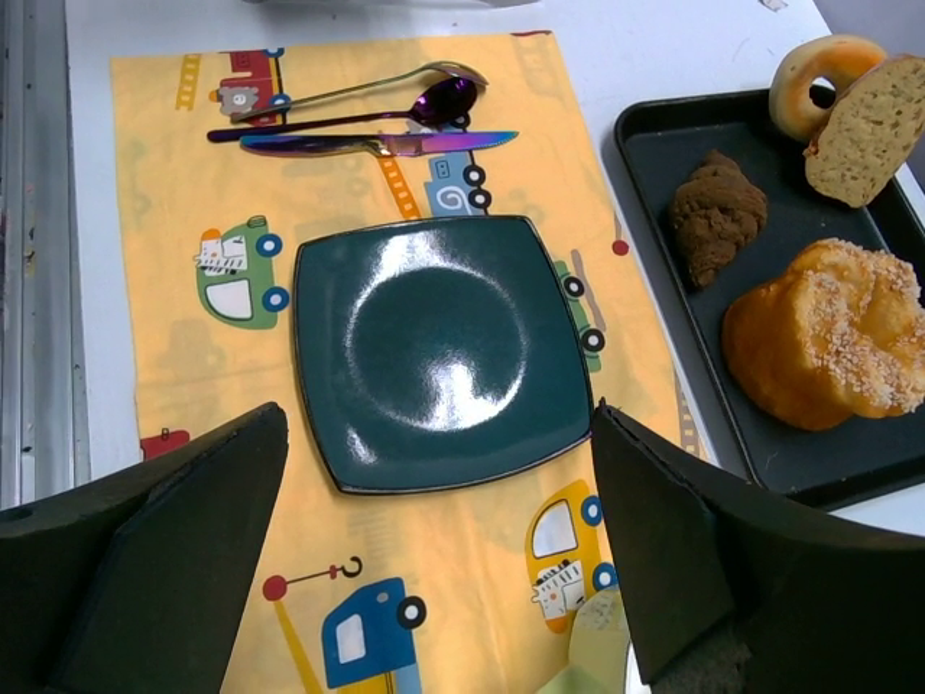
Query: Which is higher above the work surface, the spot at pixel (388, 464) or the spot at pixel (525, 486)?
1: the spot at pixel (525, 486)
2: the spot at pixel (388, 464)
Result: 2
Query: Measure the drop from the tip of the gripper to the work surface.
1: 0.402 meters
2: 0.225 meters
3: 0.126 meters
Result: 2
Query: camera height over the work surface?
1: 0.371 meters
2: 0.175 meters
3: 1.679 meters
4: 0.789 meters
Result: 1
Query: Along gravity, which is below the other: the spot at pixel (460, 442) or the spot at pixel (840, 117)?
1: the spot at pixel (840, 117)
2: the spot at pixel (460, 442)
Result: 2
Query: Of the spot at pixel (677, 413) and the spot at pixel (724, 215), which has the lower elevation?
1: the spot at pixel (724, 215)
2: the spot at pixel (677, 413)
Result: 2
